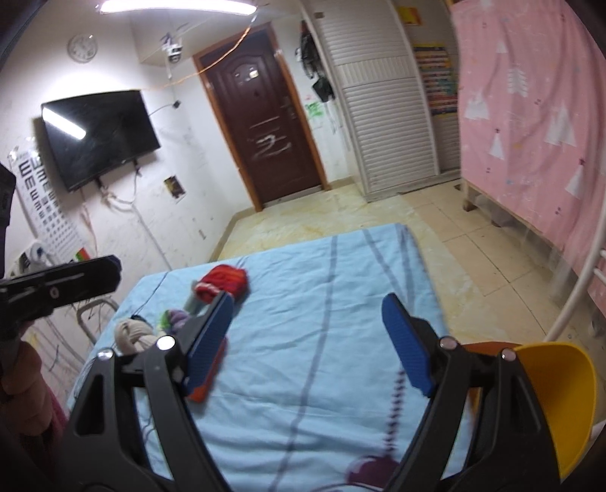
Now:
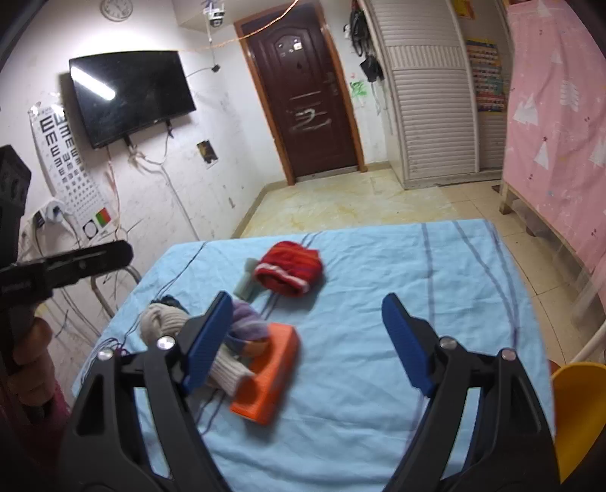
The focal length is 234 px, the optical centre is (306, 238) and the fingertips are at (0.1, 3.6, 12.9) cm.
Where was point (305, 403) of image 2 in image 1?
[225, 383]
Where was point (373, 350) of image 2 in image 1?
[276, 342]
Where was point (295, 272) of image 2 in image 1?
[225, 287]
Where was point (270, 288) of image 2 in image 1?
[207, 302]
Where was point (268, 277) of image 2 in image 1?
[204, 293]
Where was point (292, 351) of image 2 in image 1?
[218, 346]
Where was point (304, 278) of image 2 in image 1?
[231, 291]
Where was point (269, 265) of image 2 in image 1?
[205, 284]
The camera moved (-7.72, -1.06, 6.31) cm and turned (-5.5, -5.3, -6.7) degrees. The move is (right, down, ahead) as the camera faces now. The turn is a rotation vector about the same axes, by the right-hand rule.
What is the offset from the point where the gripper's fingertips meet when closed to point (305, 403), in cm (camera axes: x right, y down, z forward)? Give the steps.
Same point in image 1: (225, 383)
Lens distortion: too large to triangulate
Estimated depth ≈ 15.0 cm
Right of the camera ≈ -0.1 cm
Down from the camera ≈ 12.9 cm
From the fingertips = (right, down, depth) - fingertips = (-0.1, 12.9, 15.0) - (0.1, 3.6, 12.9) = (-0.2, 9.3, 2.1) cm
Would closing now pinch that exact spot? no
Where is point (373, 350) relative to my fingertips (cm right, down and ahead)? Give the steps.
Same point in image 1: (276, 342)
Lens distortion: too large to triangulate
Estimated depth ≈ 17.5 cm
Right of the camera ≈ 5.6 cm
Down from the camera ≈ 9.4 cm
From the fingertips = (right, down, depth) - fingertips = (5.6, 9.4, 17.5) - (0.1, 3.6, 12.9) = (5.5, 5.8, 4.6) cm
Would closing now pinch that exact spot? no
